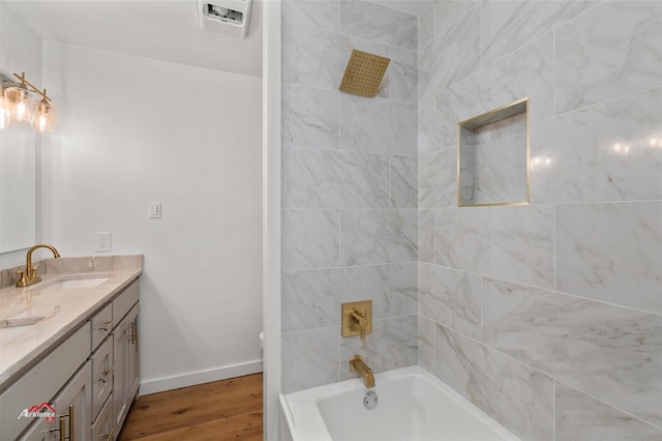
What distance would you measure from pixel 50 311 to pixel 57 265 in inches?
40.3

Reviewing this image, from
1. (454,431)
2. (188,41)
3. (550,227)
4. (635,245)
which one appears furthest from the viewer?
(188,41)

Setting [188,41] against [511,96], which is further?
[188,41]

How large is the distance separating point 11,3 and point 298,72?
1772 millimetres

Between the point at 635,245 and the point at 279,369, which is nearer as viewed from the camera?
the point at 635,245

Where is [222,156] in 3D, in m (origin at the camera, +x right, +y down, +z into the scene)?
(-0.88, -0.52, 2.29)

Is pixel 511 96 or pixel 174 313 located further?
pixel 174 313

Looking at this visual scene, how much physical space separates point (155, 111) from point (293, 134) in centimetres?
152

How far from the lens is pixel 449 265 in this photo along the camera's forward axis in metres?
1.27

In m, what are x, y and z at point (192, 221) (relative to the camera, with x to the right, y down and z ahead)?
(-1.09, 0.00, 2.21)

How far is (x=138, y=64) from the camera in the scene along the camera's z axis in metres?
2.08

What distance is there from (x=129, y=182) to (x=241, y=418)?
1.82m

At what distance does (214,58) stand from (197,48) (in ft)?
0.48

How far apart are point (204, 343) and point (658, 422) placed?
242cm

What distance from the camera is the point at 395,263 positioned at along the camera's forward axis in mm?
1403

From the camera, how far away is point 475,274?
3.75ft

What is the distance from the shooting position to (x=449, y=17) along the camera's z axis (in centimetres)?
127

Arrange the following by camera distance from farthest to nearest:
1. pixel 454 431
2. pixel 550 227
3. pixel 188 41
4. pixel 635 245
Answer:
pixel 188 41 > pixel 454 431 > pixel 550 227 > pixel 635 245

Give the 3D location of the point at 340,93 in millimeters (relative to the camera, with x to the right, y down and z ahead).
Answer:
(45, -586, 1304)

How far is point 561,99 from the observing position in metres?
0.85

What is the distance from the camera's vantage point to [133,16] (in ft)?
5.47

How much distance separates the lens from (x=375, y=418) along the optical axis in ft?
4.15

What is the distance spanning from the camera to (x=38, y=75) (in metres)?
1.84
